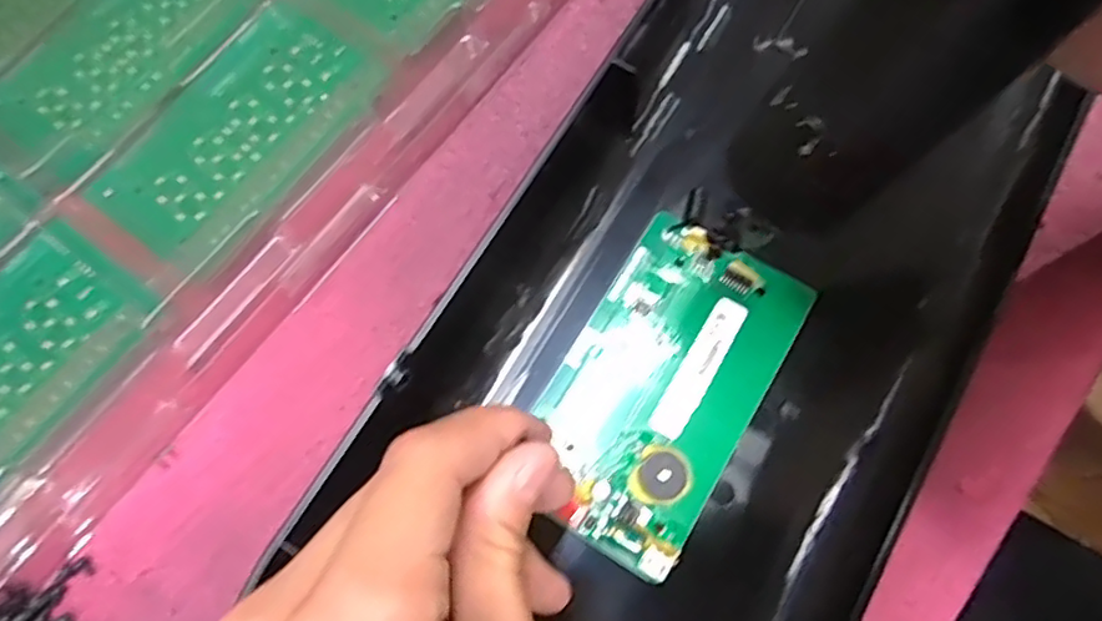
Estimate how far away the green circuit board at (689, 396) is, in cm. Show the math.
Edges: (741, 250), (579, 537)
Real span ≈ 10.5 cm
Span in the image = √((741 - 579)² + (537 - 250)²) = 330 px
Focal length ≈ 710 px
Distance = focal length × real span / span in the image = 710 × 10.5 / 330 = 22.6 cm
